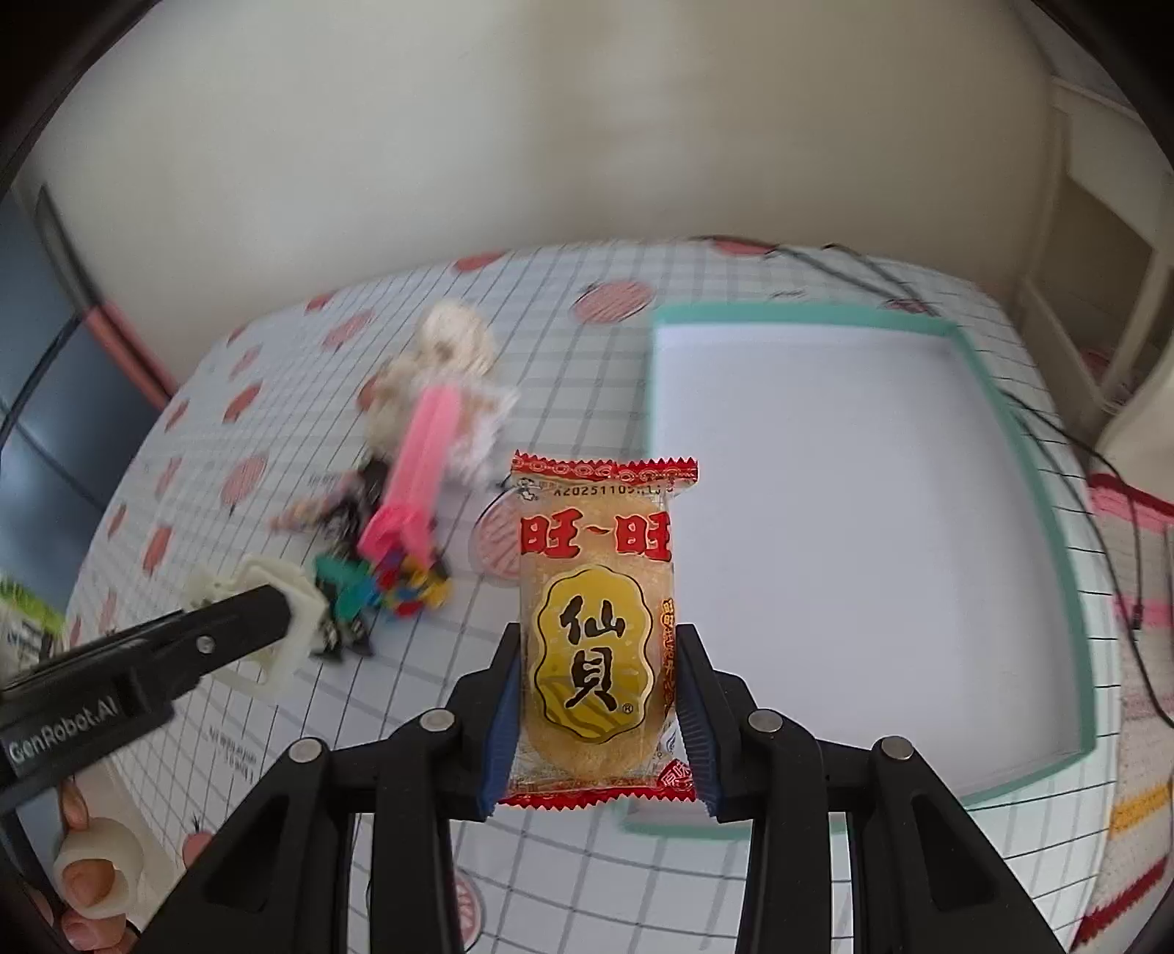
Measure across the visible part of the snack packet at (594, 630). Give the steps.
Actual span ~ 3.7 cm
Endpoints: (521, 630), (674, 632)
Apparent span = sqrt((674 - 521)**2 + (632 - 630)**2) = 153 px
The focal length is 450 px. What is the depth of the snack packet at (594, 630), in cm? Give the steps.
Distance from the camera = focal length * actual span / apparent span = 450 * 3.7 / 153 = 10.9 cm
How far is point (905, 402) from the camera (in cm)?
23.0
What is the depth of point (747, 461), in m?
0.232
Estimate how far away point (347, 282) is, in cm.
58.8
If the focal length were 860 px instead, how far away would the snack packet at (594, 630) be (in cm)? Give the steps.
Distance from the camera = focal length * actual span / apparent span = 860 * 3.7 / 153 = 20.8 cm
